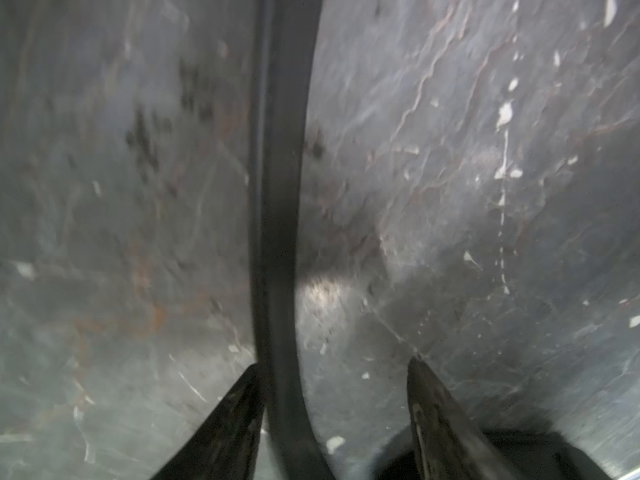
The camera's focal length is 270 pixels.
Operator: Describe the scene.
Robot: A long dark strip, like a strap or cable, runs down a grey, marble-like surface with pale veins, white specks and some rusty orange marks. Two black gripper fingers reach in from the bottom edge. Another dark object is partly visible at the lower right.
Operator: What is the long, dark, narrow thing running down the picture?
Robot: It is a flat, flexible-looking dark strip, possibly a strap or cable.
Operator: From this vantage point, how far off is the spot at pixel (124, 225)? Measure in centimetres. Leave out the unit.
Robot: 8.4
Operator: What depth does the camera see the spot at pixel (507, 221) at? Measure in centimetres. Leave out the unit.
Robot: 9.4
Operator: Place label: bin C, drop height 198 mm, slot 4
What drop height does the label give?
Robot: The label gives a drop height of 198 mm.
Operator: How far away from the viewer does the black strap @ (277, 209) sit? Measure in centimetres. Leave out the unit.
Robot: 8.6
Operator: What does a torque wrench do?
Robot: A torque wrench tightens a bolt or nut to a chosen amount of turning force.
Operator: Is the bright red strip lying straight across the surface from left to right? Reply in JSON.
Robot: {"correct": false, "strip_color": "dark grey or black", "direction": "top to bottom, curving near the bottom"}
